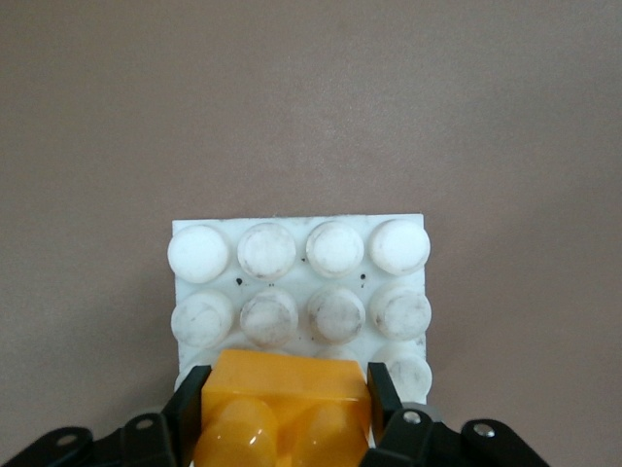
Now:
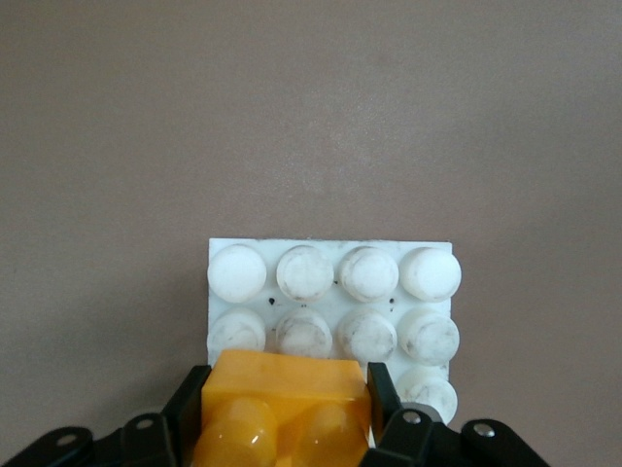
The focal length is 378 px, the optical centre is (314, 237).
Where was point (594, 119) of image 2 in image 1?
[574, 76]
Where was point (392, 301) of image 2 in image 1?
[363, 276]
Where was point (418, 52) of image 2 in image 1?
[380, 16]
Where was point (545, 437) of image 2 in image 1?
[532, 412]
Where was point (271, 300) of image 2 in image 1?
[239, 280]
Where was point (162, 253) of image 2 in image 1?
[128, 237]
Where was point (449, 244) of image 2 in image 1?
[421, 216]
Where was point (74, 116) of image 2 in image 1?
[32, 104]
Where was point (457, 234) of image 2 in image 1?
[429, 206]
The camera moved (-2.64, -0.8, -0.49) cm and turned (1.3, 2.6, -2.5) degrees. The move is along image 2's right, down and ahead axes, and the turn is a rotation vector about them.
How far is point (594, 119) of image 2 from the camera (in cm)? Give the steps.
Match in image 1: (574, 76)
Lens distortion: small
Without the rotation = (574, 76) rotated by (-1.3, -2.6, 2.5) degrees = (554, 101)
Shift in x = 554 − 594 = -40 px
Pixels from centre = 554 − 314 = 240 px
Depth = (focal length × move right − pixels from centre × move ahead) / shift = (378 × (-2.64) − 240 × (-0.49)) / (-40) = (-997.92 − (-117.6)) / (-40) = -880.32 / (-40) = 22.0 cm
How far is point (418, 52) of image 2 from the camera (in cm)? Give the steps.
Match in image 1: (380, 16)
Lens distortion: small
Without the rotation = (380, 16) rotated by (-1.3, -2.6, 2.5) degrees = (371, 32)
Shift in x = 371 − 418 = -47 px
Pixels from centre = 371 − 314 = 57 px
Depth = (focal length × move right − pixels from centre × move ahead) / shift = (378 × (-2.64) − 57 × (-0.49)) / (-47) = (-997.92 − (-27.93)) / (-47) = -969.99 / (-47) = 20.6 cm
